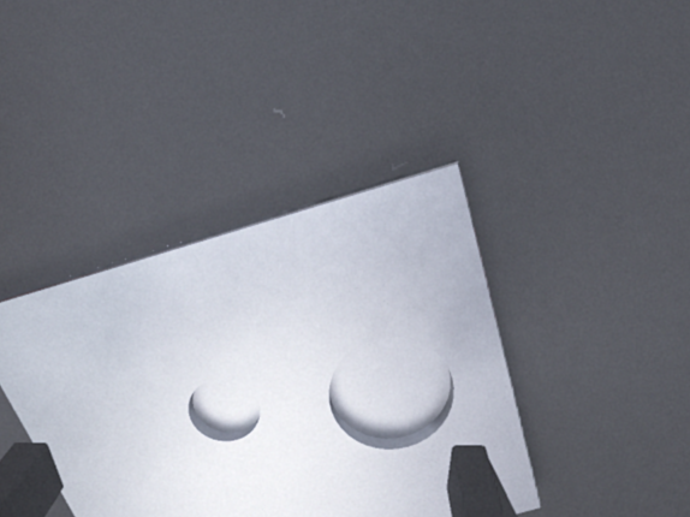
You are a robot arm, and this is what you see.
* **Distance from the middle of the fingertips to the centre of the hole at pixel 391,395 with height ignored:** 3.4 centimeters
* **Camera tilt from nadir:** 15 degrees
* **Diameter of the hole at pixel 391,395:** 3.6 centimeters
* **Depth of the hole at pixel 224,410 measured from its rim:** 0.5 centimeters
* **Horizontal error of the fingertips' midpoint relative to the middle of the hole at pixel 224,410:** 1.4 centimeters
